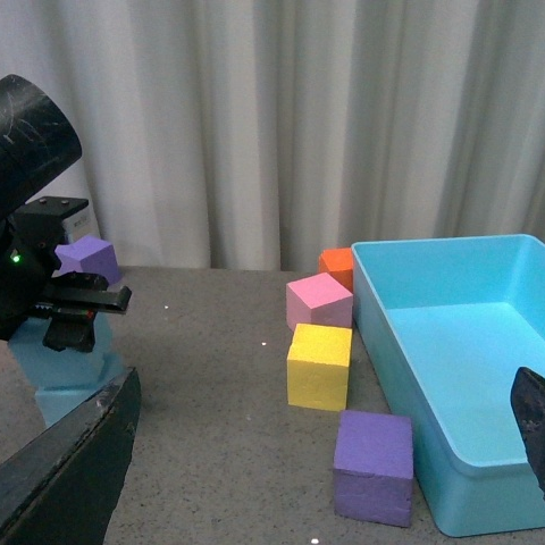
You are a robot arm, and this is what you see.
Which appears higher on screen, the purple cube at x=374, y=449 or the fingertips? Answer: the fingertips
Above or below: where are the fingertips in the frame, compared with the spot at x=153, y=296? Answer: below
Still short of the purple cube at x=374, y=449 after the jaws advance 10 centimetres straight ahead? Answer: yes
